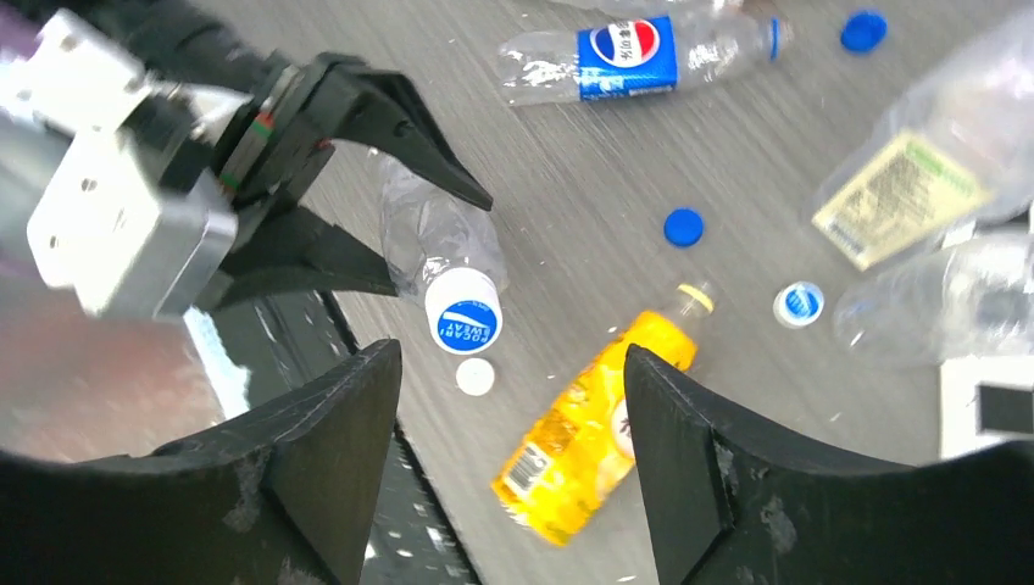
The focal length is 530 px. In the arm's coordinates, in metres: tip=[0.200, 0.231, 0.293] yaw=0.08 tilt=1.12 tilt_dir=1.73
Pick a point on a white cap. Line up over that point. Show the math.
White cap: at (461, 301)
Going straight down, the gripper lands at: (566, 391)
Offset right in the image: about -0.028 m
Offset up in the image: about 0.026 m
Image right, in the arm's axes = (cos(yaw), sin(yaw)) = (cos(0.08), sin(0.08)) = (0.997, 0.080)
Image up, in the arm's axes = (-sin(yaw), cos(yaw)) = (-0.080, 0.997)
Move = offset right * image right + offset up * image up = -0.028 * (0.997, 0.080) + 0.026 * (-0.080, 0.997) = (-0.030, 0.024) m
Goal = tip + move = (0.200, 0.231) + (-0.030, 0.024) = (0.170, 0.255) m
Distance to move = sqrt((-0.030)^2 + 0.024^2) = 0.038 m
Lined up to begin with (within 0.02 m)? 0.038 >= 0.02, so no
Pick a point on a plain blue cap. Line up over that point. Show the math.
Plain blue cap: at (683, 224)
Going straight down, the gripper lands at: (566, 391)
Offset right in the image: about 0.091 m
Offset up in the image: about 0.131 m
Image right, in the arm's axes = (cos(yaw), sin(yaw)) = (cos(0.08), sin(0.08)) = (0.997, 0.080)
Image up, in the arm's axes = (-sin(yaw), cos(yaw)) = (-0.080, 0.997)
Move = offset right * image right + offset up * image up = 0.091 * (0.997, 0.080) + 0.131 * (-0.080, 0.997) = (0.080, 0.138) m
Goal = tip + move = (0.200, 0.231) + (0.080, 0.138) = (0.280, 0.369) m
Distance to move = sqrt(0.080^2 + 0.138^2) = 0.160 m
Lined up to begin with (within 0.02 m)? 0.160 >= 0.02, so no
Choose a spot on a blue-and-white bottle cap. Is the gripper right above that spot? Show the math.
Blue-and-white bottle cap: at (799, 305)
Going straight down, the gripper lands at: (566, 391)
Offset right in the image: about 0.170 m
Offset up in the image: about 0.065 m
Image right, in the arm's axes = (cos(yaw), sin(yaw)) = (cos(0.08), sin(0.08)) = (0.997, 0.080)
Image up, in the arm's axes = (-sin(yaw), cos(yaw)) = (-0.080, 0.997)
Move = offset right * image right + offset up * image up = 0.170 * (0.997, 0.080) + 0.065 * (-0.080, 0.997) = (0.164, 0.078) m
Goal = tip + move = (0.200, 0.231) + (0.164, 0.078) = (0.364, 0.309) m
Distance to move = sqrt(0.164^2 + 0.078^2) = 0.182 m
Lined up (within 0.02 m)? 0.182 >= 0.02, so no
